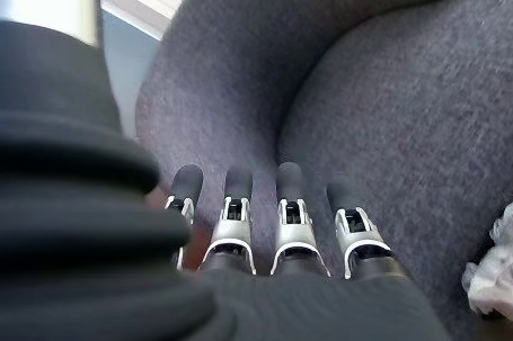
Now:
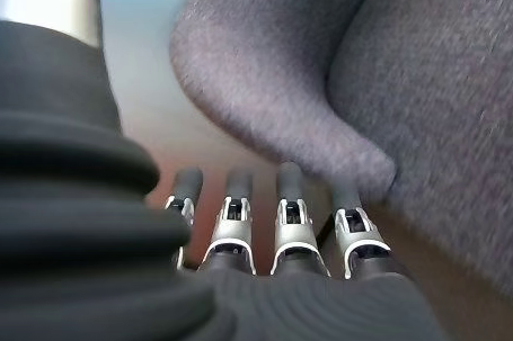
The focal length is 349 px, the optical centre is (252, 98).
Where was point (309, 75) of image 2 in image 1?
[260, 135]
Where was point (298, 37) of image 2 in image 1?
[253, 99]
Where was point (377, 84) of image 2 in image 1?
[310, 156]
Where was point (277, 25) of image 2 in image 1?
[235, 87]
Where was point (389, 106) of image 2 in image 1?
[315, 179]
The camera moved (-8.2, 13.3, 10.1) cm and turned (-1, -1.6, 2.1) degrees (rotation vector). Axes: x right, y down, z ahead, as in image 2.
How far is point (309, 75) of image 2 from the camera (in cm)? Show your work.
In image 1: (260, 135)
Lens distortion: small
With the camera's turn undone = (260, 135) rotated by (1, 1.6, -2.1) degrees = (271, 128)
Shift in y = 128 - 75 = 53 px
Pixels from centre = 128 - 98 = 30 px
Depth = (focal length · move down - pixels from centre · move ahead) / shift = (349 · 13.3 - 30 · 10.1) / 53 = (4641.7 - 303) / 53 = 4338.7 / 53 = 81.9 cm
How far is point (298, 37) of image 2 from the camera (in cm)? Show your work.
In image 1: (253, 99)
Lens distortion: small
With the camera's turn undone = (253, 99) rotated by (1, 1.6, -2.1) degrees = (263, 93)
Shift in y = 93 - 37 = 56 px
Pixels from centre = 93 - 98 = -5 px
Depth = (focal length · move down - pixels from centre · move ahead) / shift = (349 · 13.3 - (-5) · 10.1) / 56 = (4641.7 - (-50.5)) / 56 = 4692.2 / 56 = 83.8 cm
